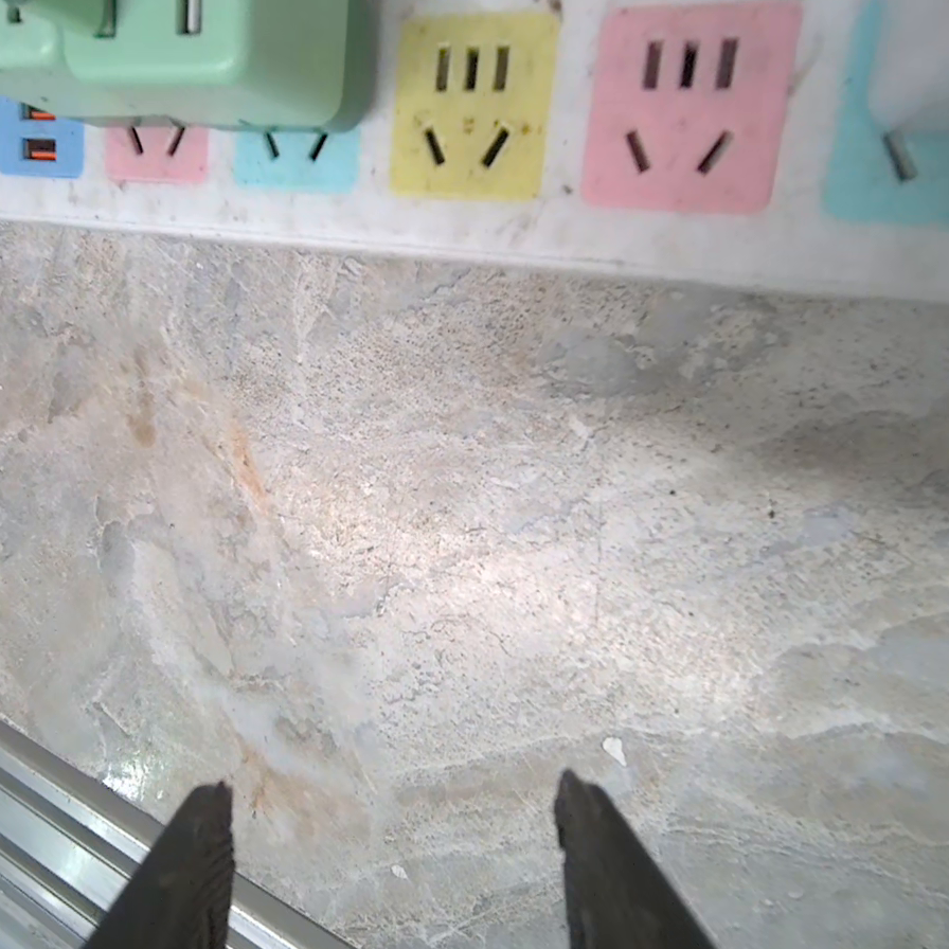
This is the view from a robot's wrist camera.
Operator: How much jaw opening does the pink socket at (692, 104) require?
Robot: Just about 3.4 cm.
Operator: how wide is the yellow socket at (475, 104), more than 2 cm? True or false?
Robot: True
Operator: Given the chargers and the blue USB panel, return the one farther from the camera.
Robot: It would be the blue USB panel.
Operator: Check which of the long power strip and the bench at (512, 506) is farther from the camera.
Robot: The bench, it's more distant.
